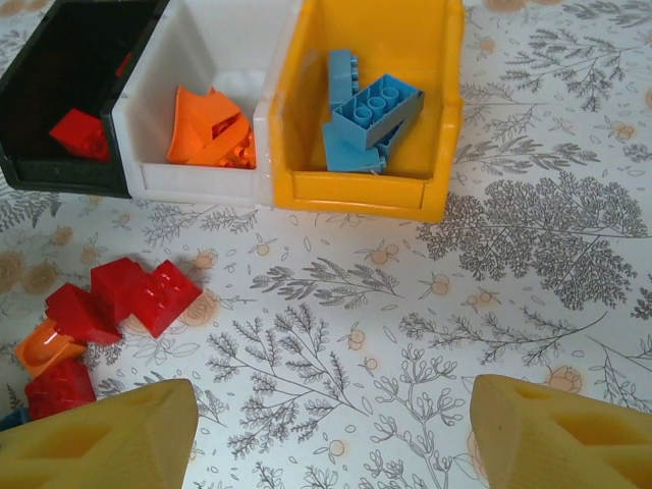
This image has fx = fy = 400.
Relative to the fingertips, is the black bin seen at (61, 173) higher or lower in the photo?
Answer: The black bin seen at (61, 173) is higher in the photo.
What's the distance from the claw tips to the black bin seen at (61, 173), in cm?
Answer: 33.4 centimetres in a straight line.
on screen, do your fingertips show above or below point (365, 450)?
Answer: In the picture, the fingertips are above point (365, 450).
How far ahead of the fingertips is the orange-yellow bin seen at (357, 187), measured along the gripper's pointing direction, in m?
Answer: 0.194 metres.
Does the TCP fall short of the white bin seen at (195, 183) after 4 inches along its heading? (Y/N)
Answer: Y
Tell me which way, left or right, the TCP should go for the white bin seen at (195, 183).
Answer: Left, that's it.
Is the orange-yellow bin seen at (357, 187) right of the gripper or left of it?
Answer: right
